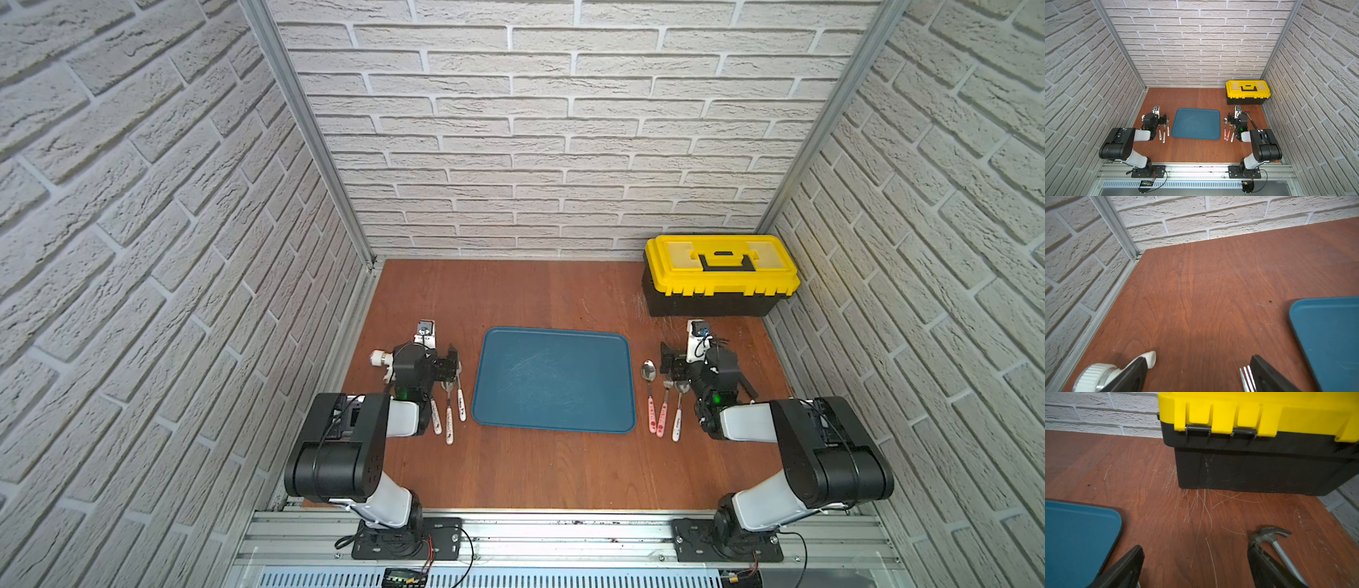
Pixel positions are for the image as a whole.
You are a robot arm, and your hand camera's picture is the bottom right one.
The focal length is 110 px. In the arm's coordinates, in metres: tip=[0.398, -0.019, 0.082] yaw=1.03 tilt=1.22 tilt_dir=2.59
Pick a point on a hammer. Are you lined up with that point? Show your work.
Hammer: at (1270, 536)
Where the gripper would land, going straight down: (1195, 567)
Gap right in the image ≈ 0.108 m
Gap up in the image ≈ 0.036 m
Image right, in the arm's axes = (cos(yaw), sin(yaw)) = (cos(1.03), sin(1.03)) = (0.515, 0.857)
Image up, in the arm's axes = (-sin(yaw), cos(yaw)) = (-0.857, 0.515)
Move = gap right * image right + gap up * image up = 0.108 * (0.515, 0.857) + 0.036 * (-0.857, 0.515) = (0.025, 0.111) m
New position = tip + move = (0.398, -0.019) + (0.025, 0.111) = (0.423, 0.092) m
Distance to move = sqrt(0.025^2 + 0.111^2) = 0.114 m
Lined up (within 0.02 m)? 0.114 >= 0.02, so no
